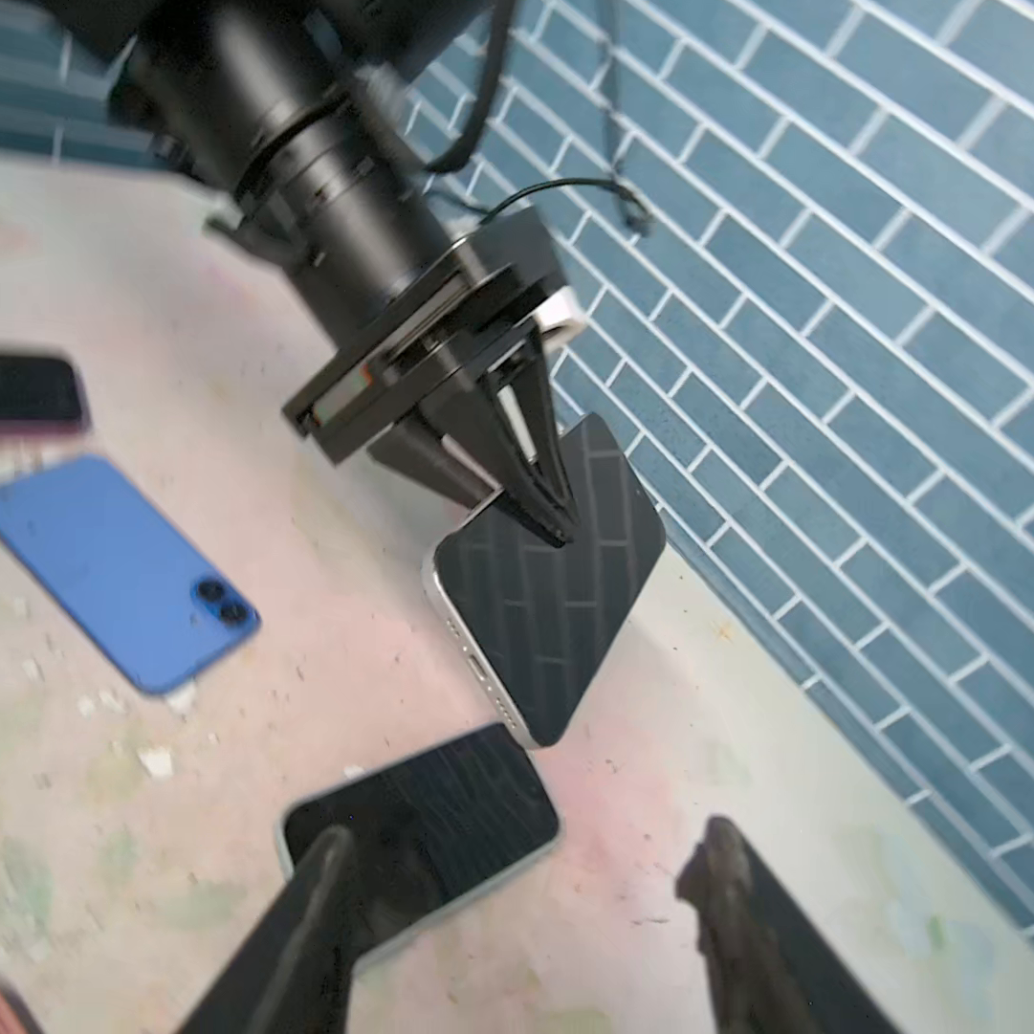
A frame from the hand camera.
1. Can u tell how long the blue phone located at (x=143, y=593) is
14.8 cm.
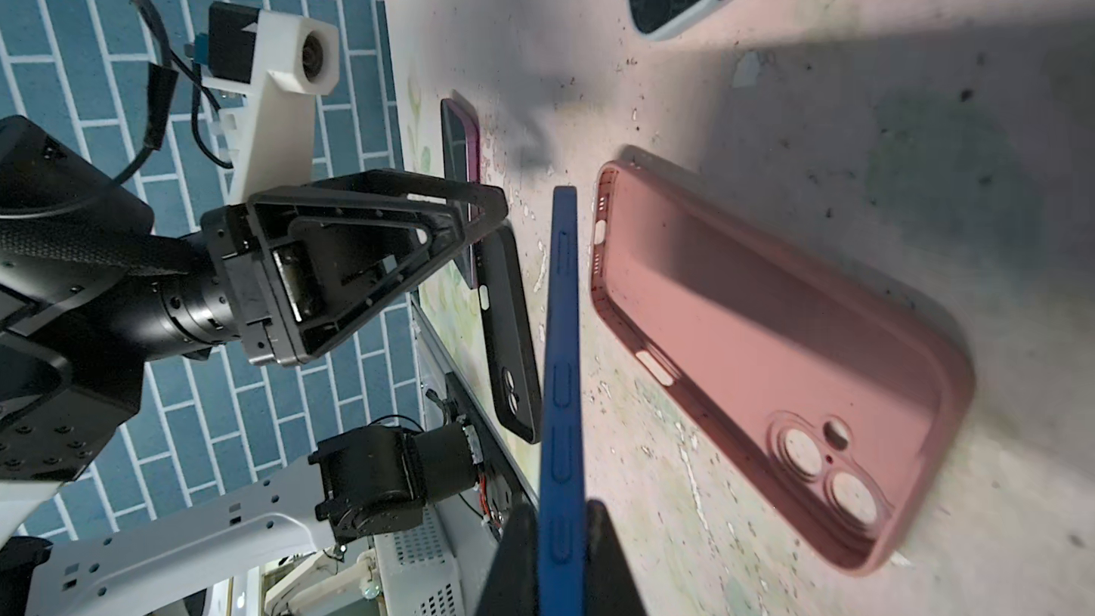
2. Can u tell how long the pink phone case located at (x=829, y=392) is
15.3 cm.
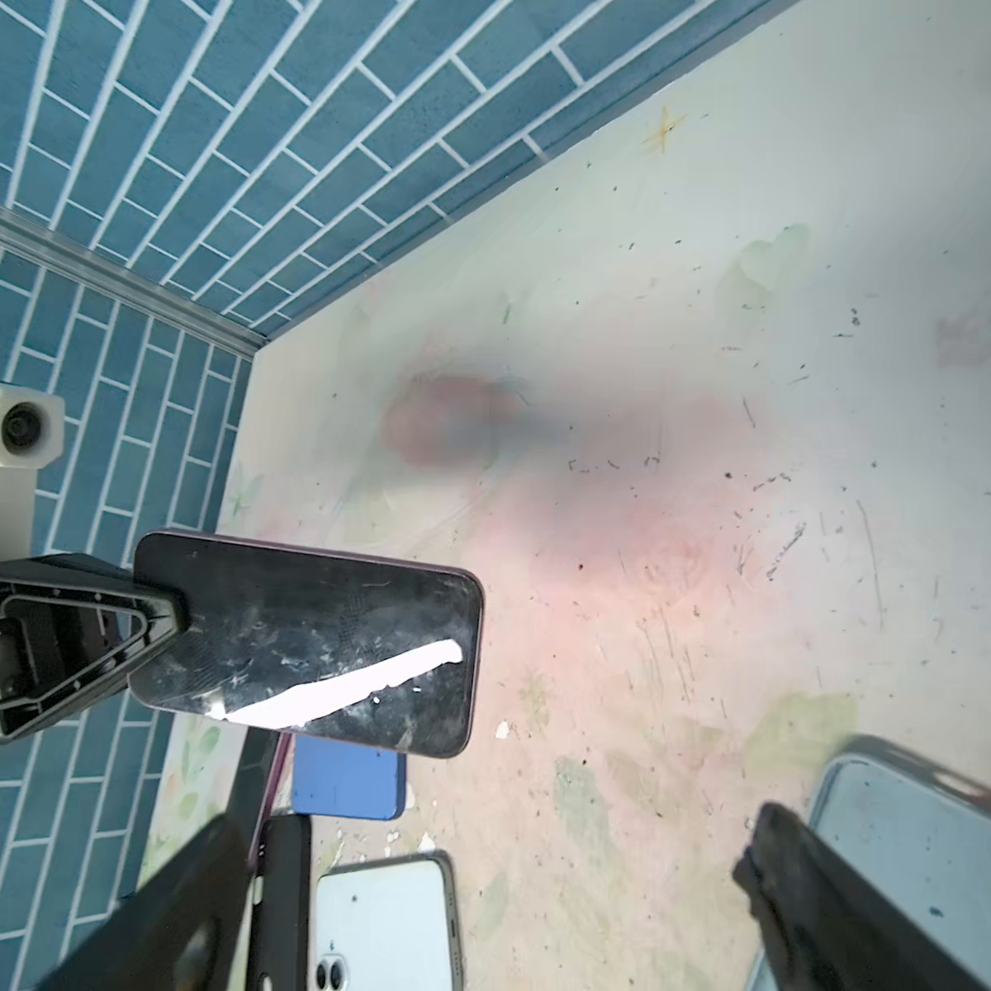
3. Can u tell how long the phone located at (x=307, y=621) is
11.3 cm.
